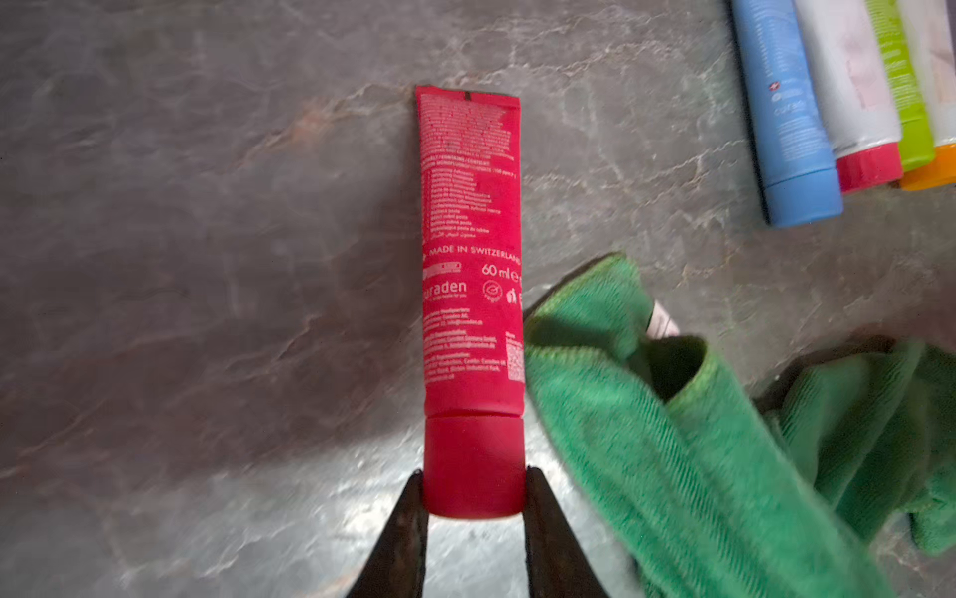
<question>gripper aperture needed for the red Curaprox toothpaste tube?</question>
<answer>3.0 centimetres</answer>
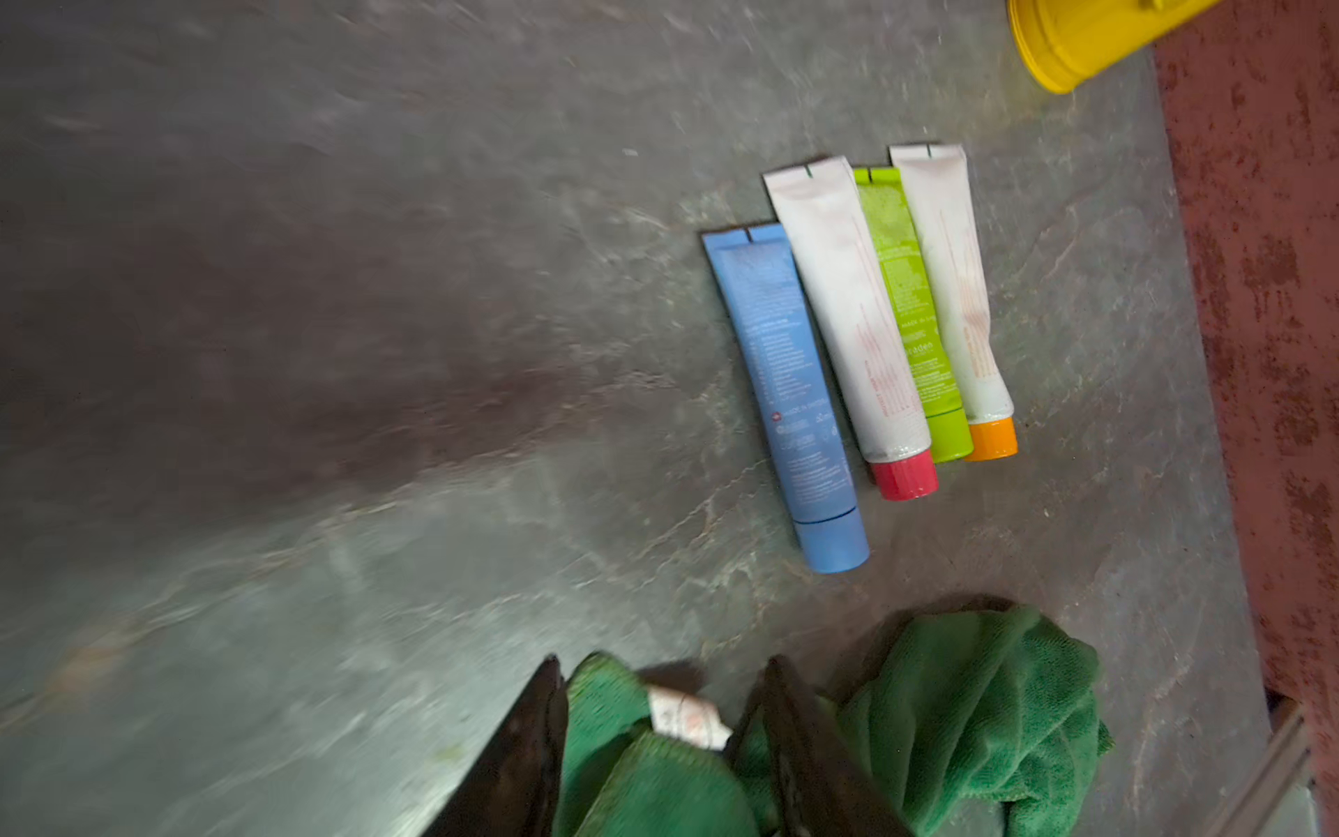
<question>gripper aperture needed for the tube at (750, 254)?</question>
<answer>3.3 centimetres</answer>
